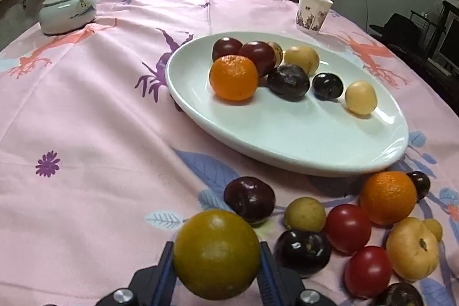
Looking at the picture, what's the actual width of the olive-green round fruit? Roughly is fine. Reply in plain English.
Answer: A gripper closing on the olive-green round fruit needs an opening of about 4 cm.
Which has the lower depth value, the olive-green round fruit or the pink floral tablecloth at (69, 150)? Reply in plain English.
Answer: Of the olive-green round fruit and the pink floral tablecloth, the lower depth value goes to the olive-green round fruit.
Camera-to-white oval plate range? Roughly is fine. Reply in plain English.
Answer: Relative to the camera, the white oval plate sits at a depth of 21 cm.
